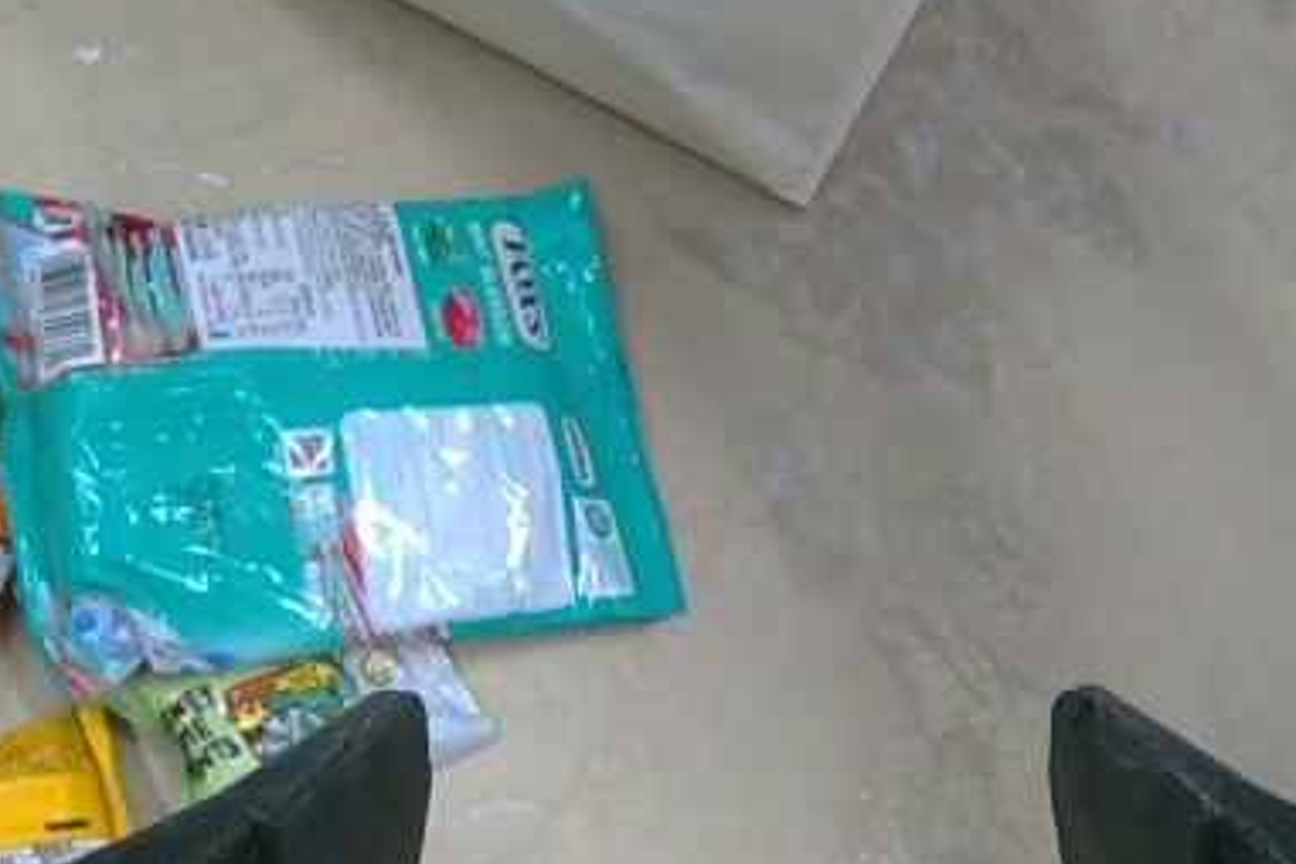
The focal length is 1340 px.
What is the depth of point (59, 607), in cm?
32.3
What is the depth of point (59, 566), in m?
0.32
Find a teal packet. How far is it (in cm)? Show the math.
Position in the image: (335, 426)
Opposite edges: (293, 205), (355, 643)
Span in the image = √((355 - 293)² + (643 - 205)²) = 442 px
True span ≈ 12.2 cm
Depth = focal length · true span / span in the image = 1340 · 12.2 / 442 = 37.0 cm
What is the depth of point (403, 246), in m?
0.38
